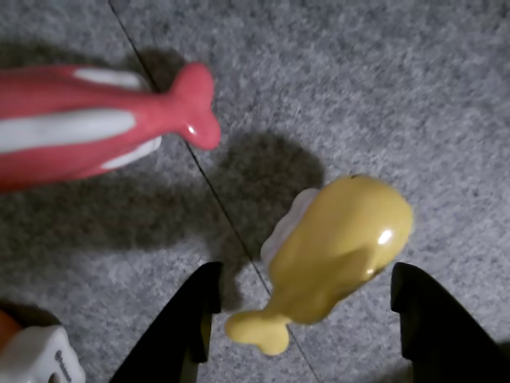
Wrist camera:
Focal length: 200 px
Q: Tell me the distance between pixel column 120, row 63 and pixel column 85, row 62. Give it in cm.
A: 2.1
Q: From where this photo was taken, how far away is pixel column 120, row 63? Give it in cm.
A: 11.2
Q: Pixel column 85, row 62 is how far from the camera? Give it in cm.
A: 11.1
